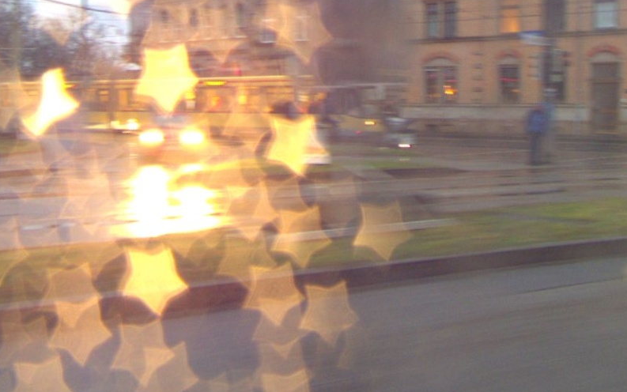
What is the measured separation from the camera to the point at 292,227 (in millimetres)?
7253

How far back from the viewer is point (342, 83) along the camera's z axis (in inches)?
310

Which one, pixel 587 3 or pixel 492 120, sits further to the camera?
pixel 492 120

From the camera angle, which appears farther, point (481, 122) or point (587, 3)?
point (481, 122)

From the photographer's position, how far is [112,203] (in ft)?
37.2

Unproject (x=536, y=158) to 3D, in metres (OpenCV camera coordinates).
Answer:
(6.23, -1.09, 22.99)

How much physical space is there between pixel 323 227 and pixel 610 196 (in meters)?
4.73

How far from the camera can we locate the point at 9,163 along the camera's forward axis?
19.7 metres

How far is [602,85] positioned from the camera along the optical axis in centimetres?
4010

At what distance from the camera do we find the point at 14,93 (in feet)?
104

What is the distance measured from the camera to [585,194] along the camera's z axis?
10.7 metres

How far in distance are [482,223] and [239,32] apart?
45.4 meters

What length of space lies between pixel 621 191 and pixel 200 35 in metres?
45.8

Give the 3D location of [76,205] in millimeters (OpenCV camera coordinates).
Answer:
(-3430, 139, 11006)

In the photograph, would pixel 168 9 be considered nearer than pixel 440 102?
No

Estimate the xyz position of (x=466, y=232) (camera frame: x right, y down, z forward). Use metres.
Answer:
(1.40, 0.31, 7.58)

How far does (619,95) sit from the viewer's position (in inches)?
1559

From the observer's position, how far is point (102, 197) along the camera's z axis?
1220 centimetres

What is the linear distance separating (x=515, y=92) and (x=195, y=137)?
23035 mm

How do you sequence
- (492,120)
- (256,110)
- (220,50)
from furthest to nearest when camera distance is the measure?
(220,50) > (492,120) > (256,110)

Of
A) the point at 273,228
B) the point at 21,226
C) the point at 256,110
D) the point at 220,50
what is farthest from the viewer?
the point at 220,50

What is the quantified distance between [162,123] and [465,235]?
714 inches

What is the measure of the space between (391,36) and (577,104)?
35.7 metres
